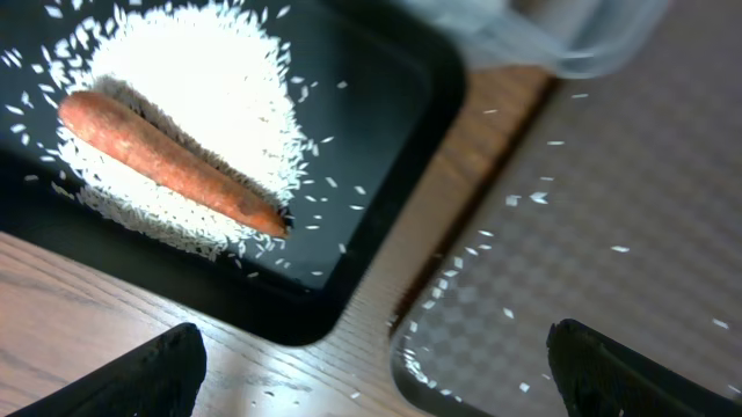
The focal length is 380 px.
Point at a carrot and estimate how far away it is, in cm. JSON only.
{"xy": [99, 119], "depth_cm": 18.4}
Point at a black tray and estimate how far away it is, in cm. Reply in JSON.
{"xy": [362, 45], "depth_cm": 21.3}
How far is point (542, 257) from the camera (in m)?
0.26
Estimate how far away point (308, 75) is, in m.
0.21
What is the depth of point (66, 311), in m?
0.24
